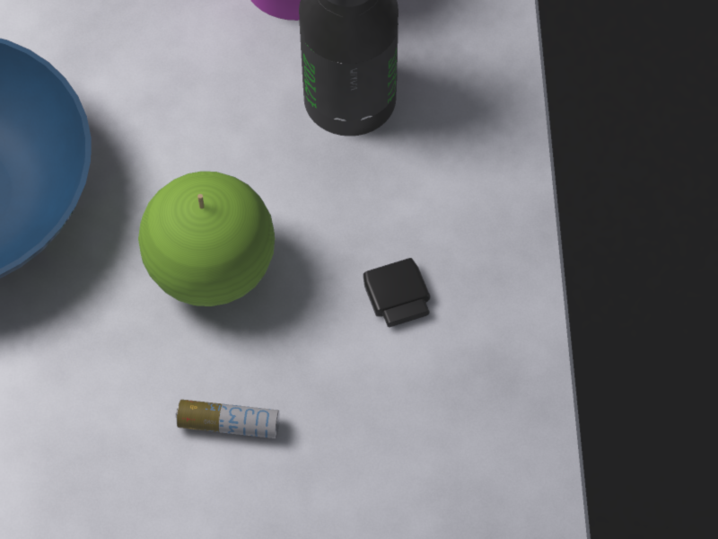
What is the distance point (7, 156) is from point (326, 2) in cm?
20.1

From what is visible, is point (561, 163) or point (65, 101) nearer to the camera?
point (65, 101)

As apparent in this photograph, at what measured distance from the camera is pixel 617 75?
6.513 feet

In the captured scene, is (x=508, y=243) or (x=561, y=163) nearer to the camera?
(x=508, y=243)

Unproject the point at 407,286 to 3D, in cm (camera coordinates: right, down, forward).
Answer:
(2.5, 0.9, 93.9)

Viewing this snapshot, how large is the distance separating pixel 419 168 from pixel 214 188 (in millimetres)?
132

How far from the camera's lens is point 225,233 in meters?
0.895

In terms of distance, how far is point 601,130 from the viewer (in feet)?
6.401

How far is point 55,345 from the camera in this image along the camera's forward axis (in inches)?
36.73

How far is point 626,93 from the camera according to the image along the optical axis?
1.974 metres

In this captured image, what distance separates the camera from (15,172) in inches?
38.52

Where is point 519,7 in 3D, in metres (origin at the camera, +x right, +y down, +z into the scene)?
(0.092, -0.149, 1.035)

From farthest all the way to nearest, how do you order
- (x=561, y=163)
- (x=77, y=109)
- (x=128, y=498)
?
(x=561, y=163)
(x=77, y=109)
(x=128, y=498)

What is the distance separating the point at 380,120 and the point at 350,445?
190mm

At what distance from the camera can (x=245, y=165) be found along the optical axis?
3.231 ft

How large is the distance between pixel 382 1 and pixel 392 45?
30mm

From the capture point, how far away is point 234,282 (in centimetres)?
90.5
